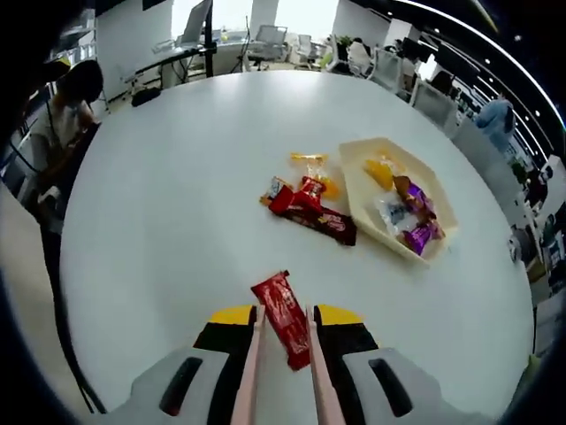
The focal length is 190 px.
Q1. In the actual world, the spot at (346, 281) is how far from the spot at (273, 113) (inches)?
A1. I get 12.4 inches.

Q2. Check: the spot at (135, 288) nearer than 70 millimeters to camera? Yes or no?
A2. no

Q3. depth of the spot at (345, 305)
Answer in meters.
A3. It's about 0.158 meters away.

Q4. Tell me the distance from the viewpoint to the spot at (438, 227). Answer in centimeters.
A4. Roughly 19.6 centimeters from the viewpoint.

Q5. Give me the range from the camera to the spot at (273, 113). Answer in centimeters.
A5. Depth: 32.1 centimeters.

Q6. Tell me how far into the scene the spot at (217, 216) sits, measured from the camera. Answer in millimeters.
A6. That's 190 millimeters.

